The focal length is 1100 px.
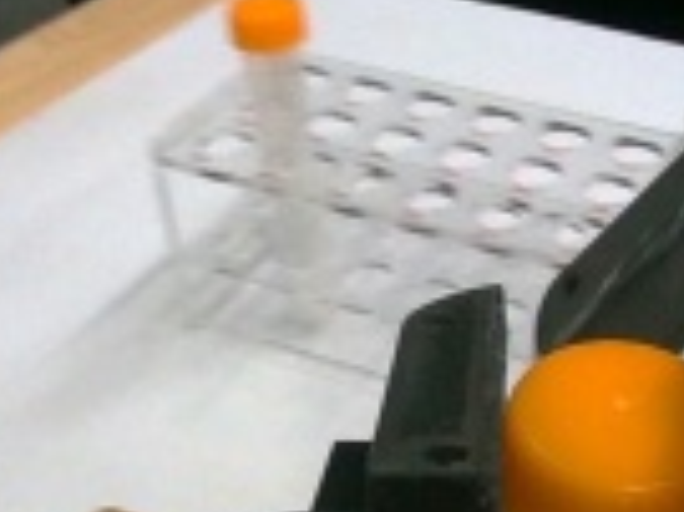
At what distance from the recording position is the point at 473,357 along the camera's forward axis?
0.284 ft

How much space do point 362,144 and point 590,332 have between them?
0.687ft

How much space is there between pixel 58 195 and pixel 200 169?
0.468 ft

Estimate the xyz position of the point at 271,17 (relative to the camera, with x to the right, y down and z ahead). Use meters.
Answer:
(-0.018, -0.065, 0.316)

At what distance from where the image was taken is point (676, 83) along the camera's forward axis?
51.4cm

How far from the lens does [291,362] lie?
0.377 meters

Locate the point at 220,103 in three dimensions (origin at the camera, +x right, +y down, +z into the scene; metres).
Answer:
(-0.038, -0.049, 0.376)

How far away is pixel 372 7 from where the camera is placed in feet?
1.964

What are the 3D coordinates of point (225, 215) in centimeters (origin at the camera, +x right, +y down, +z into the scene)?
(-3.8, -1.3, 38.8)

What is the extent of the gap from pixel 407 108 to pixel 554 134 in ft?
0.165

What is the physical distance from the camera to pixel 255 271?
0.370 m

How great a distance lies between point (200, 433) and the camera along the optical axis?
355 millimetres

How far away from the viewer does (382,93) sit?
1.268 feet

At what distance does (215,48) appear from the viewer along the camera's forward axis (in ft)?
1.893

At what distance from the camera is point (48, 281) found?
0.427 metres

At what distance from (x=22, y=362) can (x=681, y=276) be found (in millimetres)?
282

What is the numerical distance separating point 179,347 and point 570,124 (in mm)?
153
